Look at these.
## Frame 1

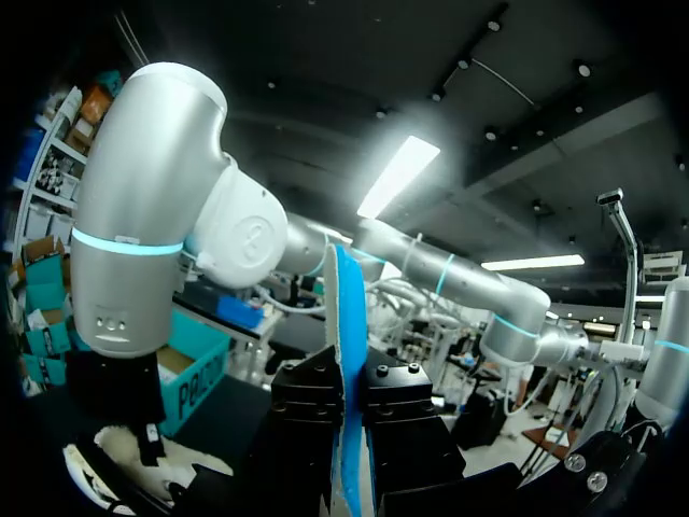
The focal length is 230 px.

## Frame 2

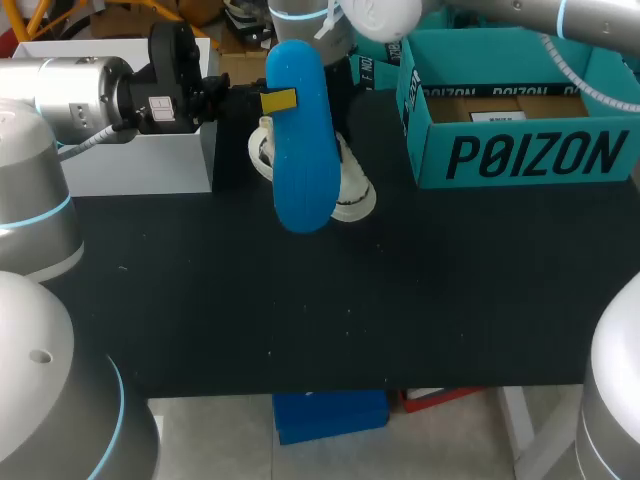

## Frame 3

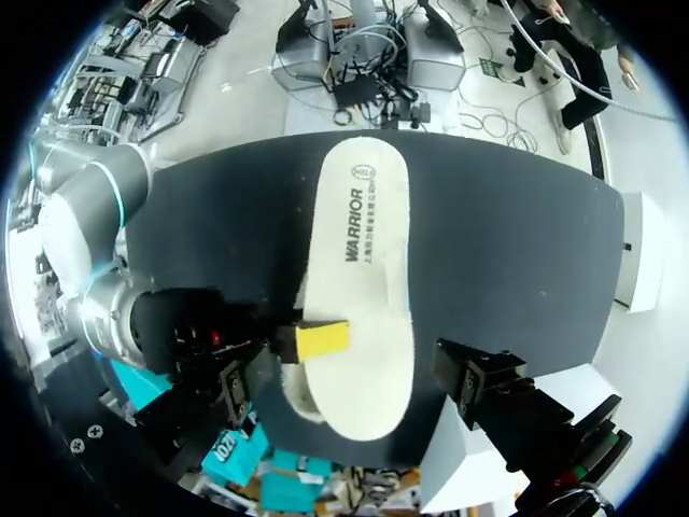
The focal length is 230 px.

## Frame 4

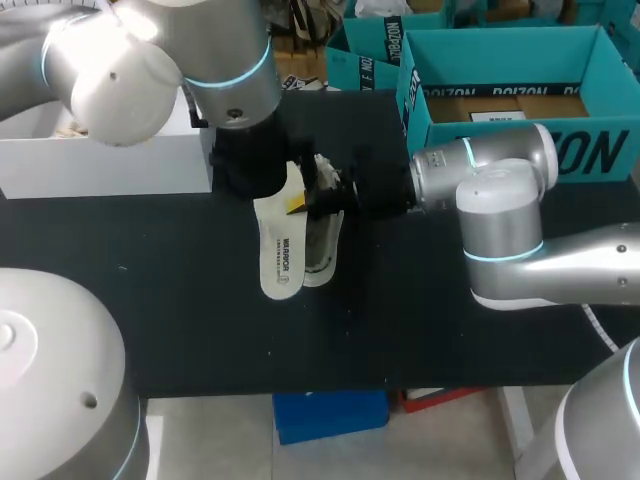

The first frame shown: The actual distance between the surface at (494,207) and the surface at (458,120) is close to 5 feet.
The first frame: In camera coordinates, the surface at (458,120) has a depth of 6 feet.
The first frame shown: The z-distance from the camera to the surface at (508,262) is 11 feet.
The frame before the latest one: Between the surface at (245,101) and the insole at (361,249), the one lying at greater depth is the surface at (245,101).
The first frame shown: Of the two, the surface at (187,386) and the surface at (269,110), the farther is the surface at (269,110).
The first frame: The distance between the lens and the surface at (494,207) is 8 feet.
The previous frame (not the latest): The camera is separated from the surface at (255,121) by 3 feet.
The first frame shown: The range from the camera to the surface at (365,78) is 5 feet.
